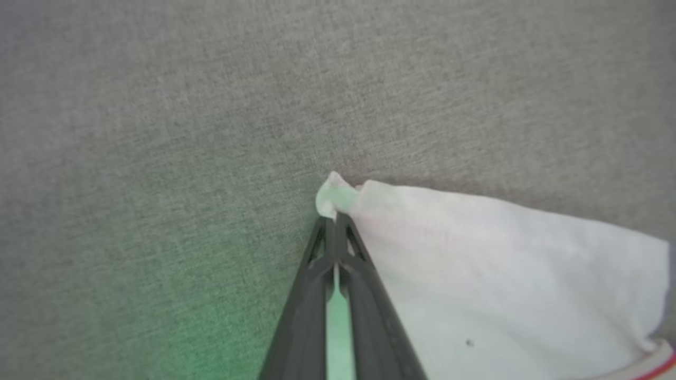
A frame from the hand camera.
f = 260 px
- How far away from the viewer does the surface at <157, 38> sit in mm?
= 98
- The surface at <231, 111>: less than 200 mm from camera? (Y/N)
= Y
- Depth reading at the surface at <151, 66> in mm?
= 98
